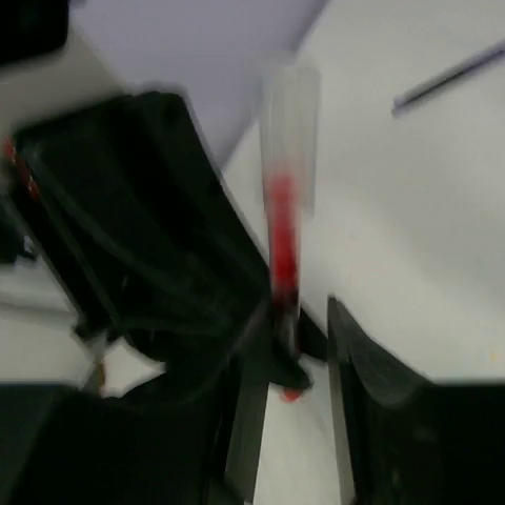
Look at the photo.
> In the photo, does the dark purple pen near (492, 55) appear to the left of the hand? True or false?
false
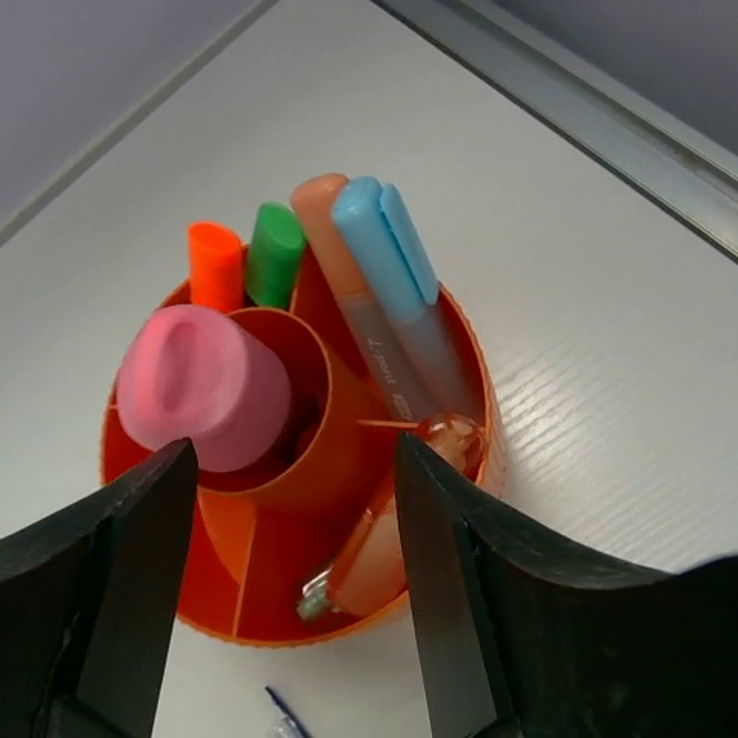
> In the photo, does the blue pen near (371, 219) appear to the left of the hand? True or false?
false
